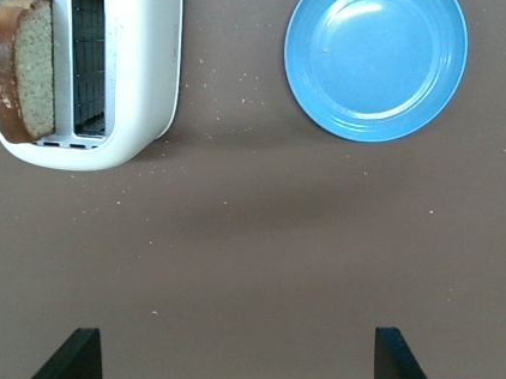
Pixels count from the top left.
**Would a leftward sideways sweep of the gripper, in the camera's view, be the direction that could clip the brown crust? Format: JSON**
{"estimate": "yes"}

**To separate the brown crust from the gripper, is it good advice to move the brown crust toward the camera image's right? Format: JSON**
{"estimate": "no"}

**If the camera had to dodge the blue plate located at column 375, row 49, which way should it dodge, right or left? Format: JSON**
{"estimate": "left"}

